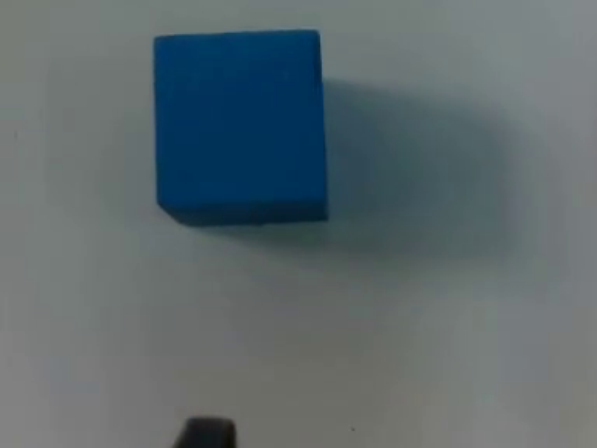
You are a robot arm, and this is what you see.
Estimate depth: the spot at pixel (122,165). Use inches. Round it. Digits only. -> 13
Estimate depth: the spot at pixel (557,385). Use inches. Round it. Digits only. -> 12
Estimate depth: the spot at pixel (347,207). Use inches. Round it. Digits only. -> 13
